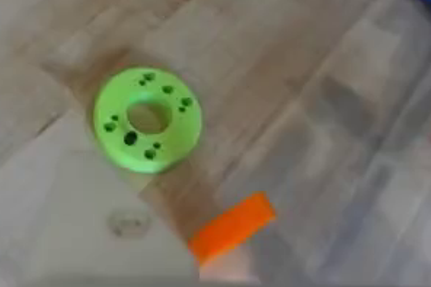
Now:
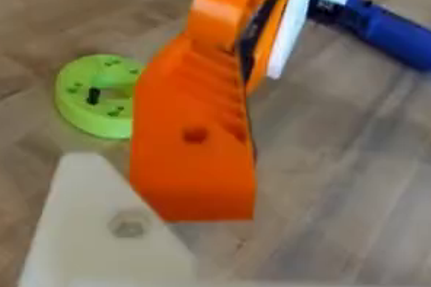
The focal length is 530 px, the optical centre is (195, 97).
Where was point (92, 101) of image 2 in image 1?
[129, 142]
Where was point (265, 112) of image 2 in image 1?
[296, 114]
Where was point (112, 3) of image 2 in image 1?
out of view
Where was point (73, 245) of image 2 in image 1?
on the gripper
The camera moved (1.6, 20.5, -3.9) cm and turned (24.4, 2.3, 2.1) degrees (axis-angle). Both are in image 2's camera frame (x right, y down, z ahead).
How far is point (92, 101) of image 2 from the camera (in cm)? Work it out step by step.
Match in image 1: (129, 142)
Lens distortion: small
Corrected for the turn = (129, 142) rotated by (-24.4, -2.3, -2.1) degrees = (102, 398)
Shift in y = 398 − 101 = 297 px
Pixels from centre = 398 − 97 = 301 px
Depth = (focal length × move down − pixels from centre × move ahead) ÷ shift = (530 × 20.5 − 301 × (-3.9)) ÷ 297 = (10865 − (-1173.9)) ÷ 297 = 12038.9 ÷ 297 = 40.5 cm
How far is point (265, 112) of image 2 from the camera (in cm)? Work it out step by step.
Match in image 1: (296, 114)
Lens distortion: small
Corrected for the turn = (296, 114) rotated by (-24.4, -2.3, -2.1) degrees = (289, 353)
Shift in y = 353 − 112 = 241 px
Pixels from centre = 353 − 97 = 256 px
Depth = (focal length × move down − pixels from centre × move ahead) ÷ shift = (530 × 20.5 − 256 × (-3.9)) ÷ 241 = (10865 − (-998.4)) ÷ 241 = 11863.4 ÷ 241 = 49.2 cm
